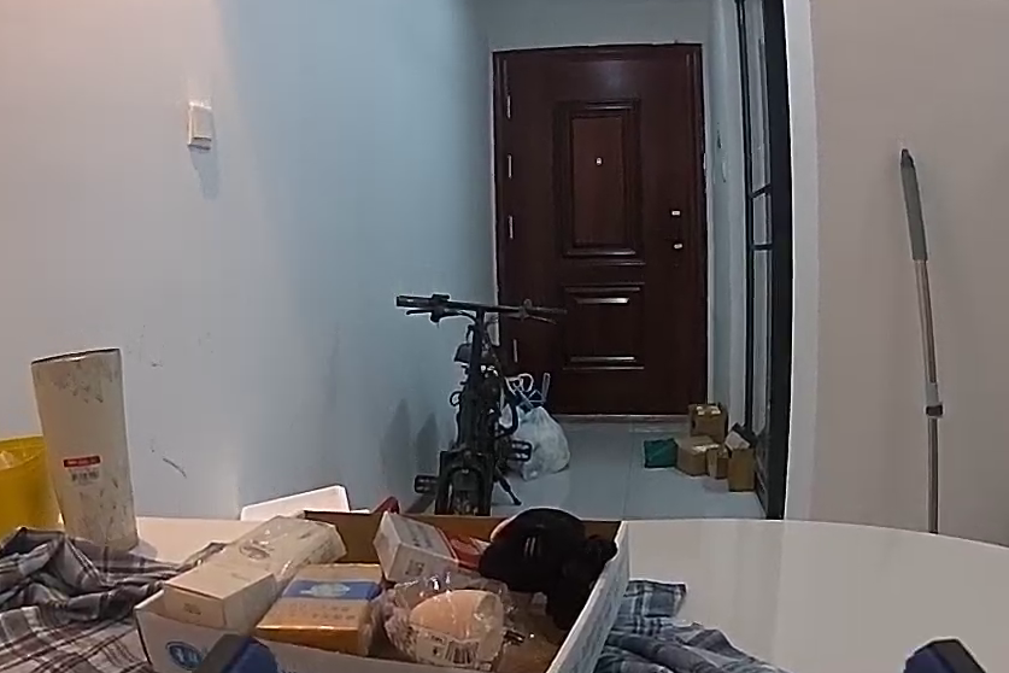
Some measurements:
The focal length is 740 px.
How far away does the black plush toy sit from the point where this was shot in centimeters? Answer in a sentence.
The scene depth at the black plush toy is 39.4 centimetres.

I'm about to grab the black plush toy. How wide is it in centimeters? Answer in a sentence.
From the image, the width of the black plush toy is estimated at 6.1 centimetres.

